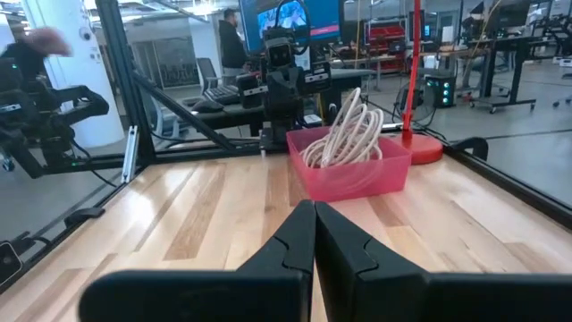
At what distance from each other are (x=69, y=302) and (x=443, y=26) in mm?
5455

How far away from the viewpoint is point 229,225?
17.47 inches

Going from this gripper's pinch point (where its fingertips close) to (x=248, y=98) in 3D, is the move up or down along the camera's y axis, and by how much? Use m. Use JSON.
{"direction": "up", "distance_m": 0.148}

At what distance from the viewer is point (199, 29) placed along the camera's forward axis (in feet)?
14.457

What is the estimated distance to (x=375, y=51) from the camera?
4.981m

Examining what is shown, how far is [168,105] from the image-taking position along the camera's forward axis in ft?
2.304

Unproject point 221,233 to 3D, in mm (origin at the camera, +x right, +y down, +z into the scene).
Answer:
(-95, 101, 425)

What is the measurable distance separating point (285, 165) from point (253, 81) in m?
0.197

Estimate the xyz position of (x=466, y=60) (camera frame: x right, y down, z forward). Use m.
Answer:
(2.860, -1.654, 4.604)

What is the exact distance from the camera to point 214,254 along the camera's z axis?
0.380 metres

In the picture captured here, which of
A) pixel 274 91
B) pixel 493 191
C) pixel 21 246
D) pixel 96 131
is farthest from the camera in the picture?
pixel 96 131

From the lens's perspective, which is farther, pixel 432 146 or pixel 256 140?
pixel 256 140

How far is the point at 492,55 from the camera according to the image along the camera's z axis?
424.4 centimetres

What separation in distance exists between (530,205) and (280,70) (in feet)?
1.503

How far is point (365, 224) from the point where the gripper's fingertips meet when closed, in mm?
329

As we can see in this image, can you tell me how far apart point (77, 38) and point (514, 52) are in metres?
5.804

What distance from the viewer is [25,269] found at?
1.239 ft

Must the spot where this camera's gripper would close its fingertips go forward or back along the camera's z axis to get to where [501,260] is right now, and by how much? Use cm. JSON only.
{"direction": "forward", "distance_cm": 21.2}

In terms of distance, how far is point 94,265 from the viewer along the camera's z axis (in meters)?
0.381

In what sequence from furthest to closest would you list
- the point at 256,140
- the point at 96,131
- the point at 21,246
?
1. the point at 96,131
2. the point at 256,140
3. the point at 21,246

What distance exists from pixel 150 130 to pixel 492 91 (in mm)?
5394

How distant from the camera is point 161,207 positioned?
523 millimetres

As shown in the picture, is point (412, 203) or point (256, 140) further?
point (256, 140)

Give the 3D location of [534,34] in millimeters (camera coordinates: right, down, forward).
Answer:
(3543, -1859, 4147)

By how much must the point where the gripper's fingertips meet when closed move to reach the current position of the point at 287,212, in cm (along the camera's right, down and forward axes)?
(-0.9, 5.8, 35.7)

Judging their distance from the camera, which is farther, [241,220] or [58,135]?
[58,135]

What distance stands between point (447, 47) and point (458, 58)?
25.6 cm
